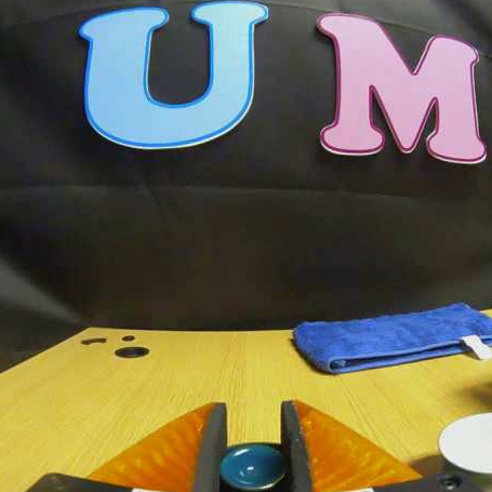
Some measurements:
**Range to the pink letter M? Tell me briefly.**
Close to 52cm.

